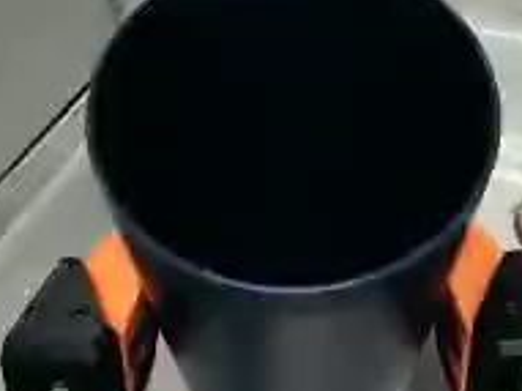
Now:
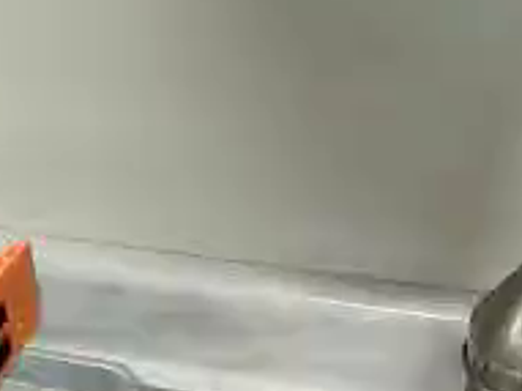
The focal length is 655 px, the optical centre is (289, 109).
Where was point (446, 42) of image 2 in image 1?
out of view
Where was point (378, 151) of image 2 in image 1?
out of view
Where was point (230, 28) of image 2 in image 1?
out of view
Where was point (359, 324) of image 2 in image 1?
out of view
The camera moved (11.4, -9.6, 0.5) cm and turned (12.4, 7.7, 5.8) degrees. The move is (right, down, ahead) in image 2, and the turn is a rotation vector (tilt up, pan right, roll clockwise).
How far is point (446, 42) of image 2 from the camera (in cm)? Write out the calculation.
In image 1: out of view, so can't triangulate
Depth ≈ 36.7 cm
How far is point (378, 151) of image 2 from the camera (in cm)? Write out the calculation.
In image 1: out of view, so can't triangulate
Depth ≈ 41.6 cm
